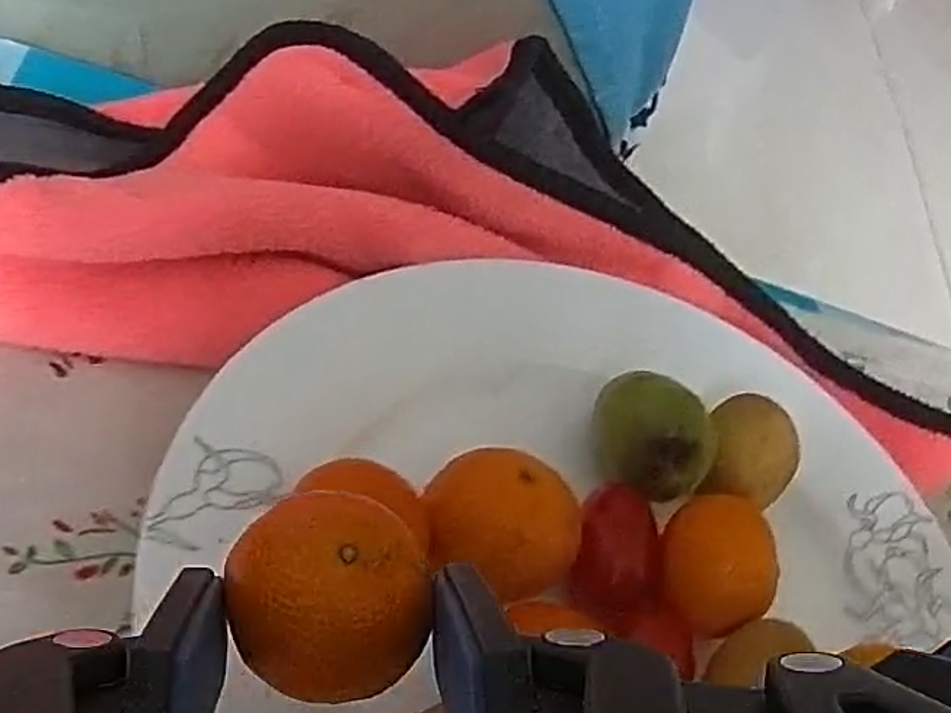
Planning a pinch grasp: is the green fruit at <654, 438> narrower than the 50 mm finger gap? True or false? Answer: True
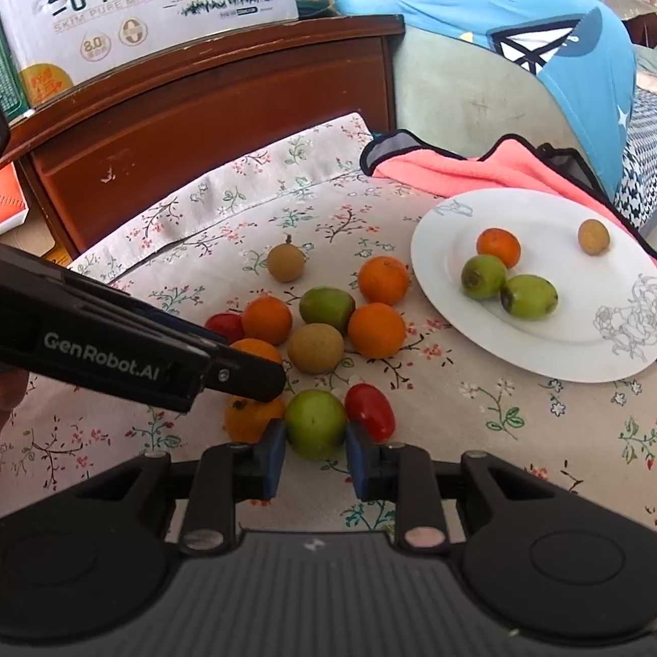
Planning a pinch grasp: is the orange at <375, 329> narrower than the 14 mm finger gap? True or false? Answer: False
